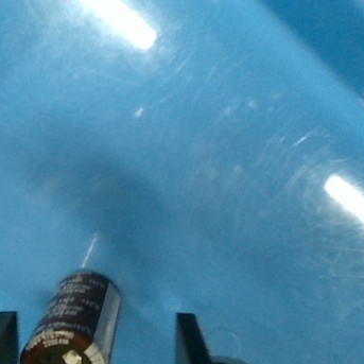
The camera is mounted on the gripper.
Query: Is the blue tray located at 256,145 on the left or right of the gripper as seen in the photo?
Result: right
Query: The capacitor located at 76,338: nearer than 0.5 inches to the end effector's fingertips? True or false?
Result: False.
